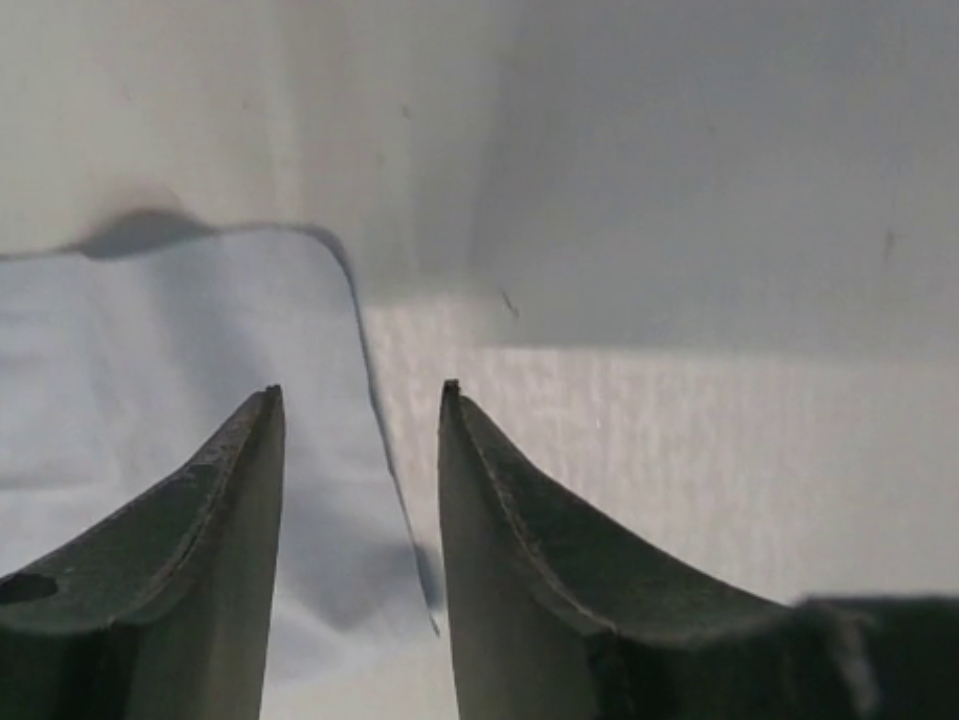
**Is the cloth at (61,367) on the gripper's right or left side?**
left

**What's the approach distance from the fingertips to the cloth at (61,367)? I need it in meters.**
0.030 meters

